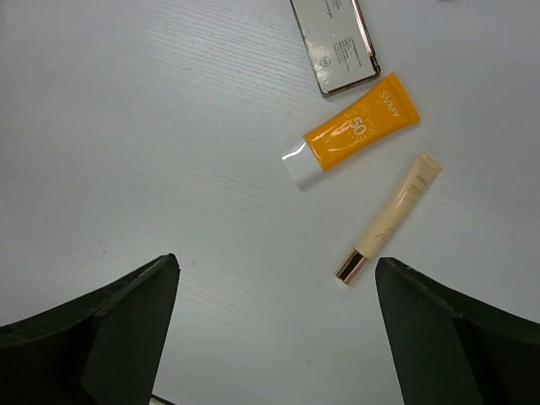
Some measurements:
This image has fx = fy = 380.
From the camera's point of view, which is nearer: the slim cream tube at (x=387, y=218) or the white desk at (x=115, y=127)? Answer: slim cream tube
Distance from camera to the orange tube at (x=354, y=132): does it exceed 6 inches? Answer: Yes.
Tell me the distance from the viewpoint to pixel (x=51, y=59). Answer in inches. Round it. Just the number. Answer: 15
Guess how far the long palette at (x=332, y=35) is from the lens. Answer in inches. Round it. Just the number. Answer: 12
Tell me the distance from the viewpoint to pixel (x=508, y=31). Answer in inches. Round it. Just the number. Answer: 12
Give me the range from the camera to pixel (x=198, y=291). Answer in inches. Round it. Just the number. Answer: 14
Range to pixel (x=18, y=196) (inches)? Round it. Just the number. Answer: 15
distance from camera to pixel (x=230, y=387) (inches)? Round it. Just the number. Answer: 14
